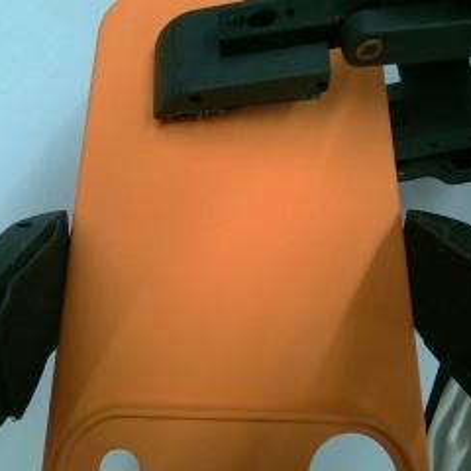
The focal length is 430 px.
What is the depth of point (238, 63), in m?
0.089
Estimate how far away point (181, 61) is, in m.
0.093
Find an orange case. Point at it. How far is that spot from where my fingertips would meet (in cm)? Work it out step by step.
Where the fingertips would meet: at (246, 243), depth: about 11.2 cm
Orange case: at (238, 348), depth: about 8.4 cm
Forward = object depth - fingertip depth = 8.4 - 11.2 = -2.8 cm
Right of the fingertips: about -0.4 cm
Down from the fingertips: about 2.0 cm
Distance = sqrt(forward^2 + right^2 + down^2) = sqrt((-2.8)^2 + (-0.4)^2 + 2.0^2) = 3.5 cm
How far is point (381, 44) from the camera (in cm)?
8.5
